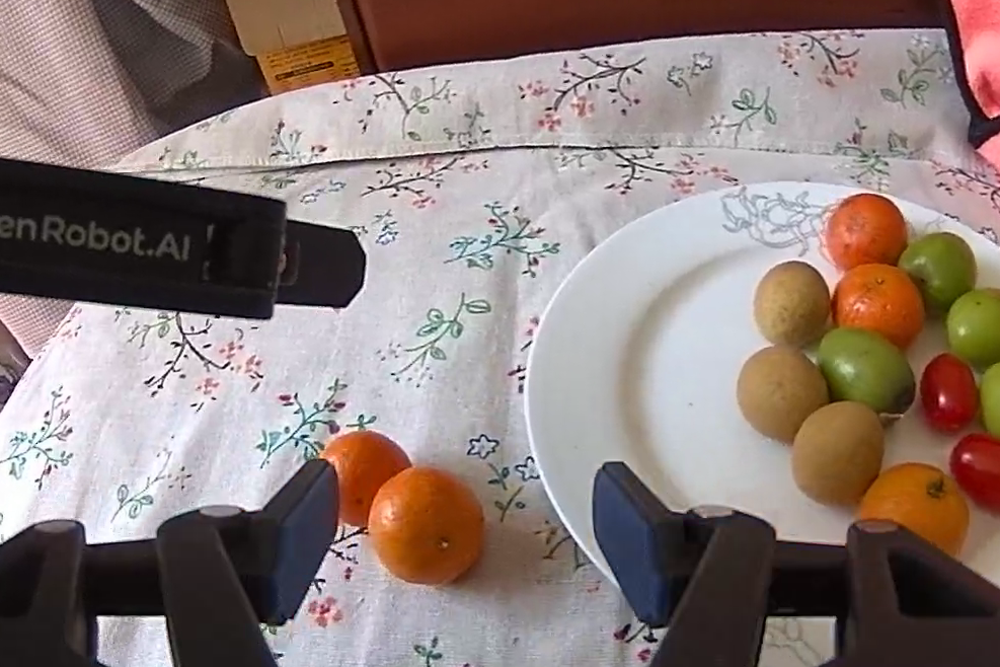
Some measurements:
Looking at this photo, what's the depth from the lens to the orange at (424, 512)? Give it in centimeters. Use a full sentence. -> The distance between the lens and the orange at (424, 512) is 19.8 cm.
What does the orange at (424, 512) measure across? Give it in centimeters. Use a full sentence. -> The span of the orange at (424, 512) from edge to edge is 3.2 cm.
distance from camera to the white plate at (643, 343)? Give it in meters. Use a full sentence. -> In this image, the depth of the white plate at (643, 343) is roughly 0.255 m.
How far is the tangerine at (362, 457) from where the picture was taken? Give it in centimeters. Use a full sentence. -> Seen from the camera, the tangerine at (362, 457) lies at a depth of 22.2 cm.
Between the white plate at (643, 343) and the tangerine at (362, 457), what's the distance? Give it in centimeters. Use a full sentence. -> The tangerine at (362, 457) lies at a distance from the white plate at (643, 343) of about 10.3 cm.
